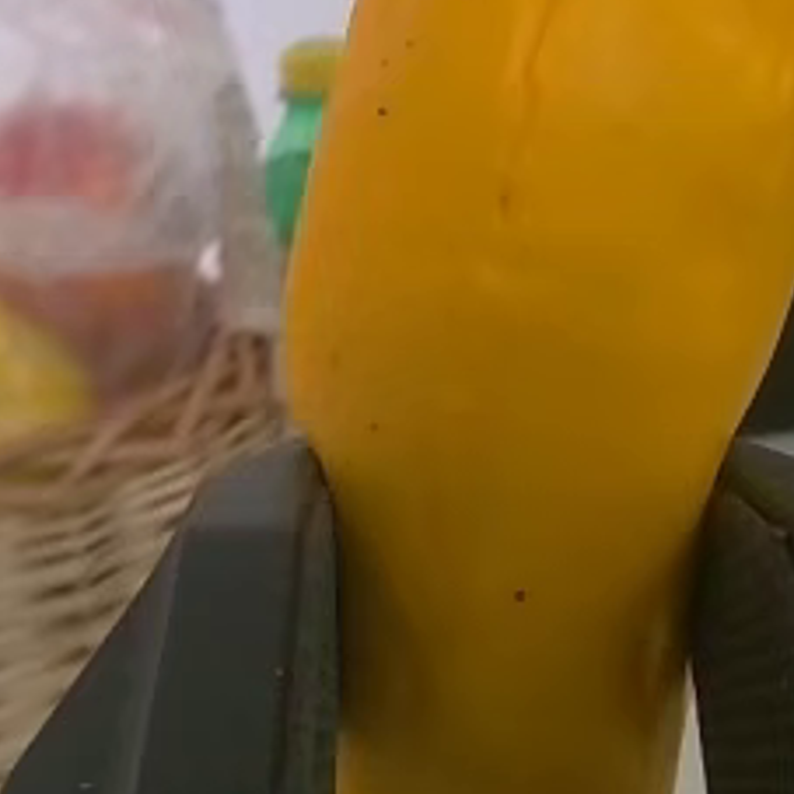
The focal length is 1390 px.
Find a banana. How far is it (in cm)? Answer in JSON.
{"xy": [606, 225], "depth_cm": 8.1}
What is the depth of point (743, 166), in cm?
8.1
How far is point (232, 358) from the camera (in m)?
0.36
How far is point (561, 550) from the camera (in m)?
0.09
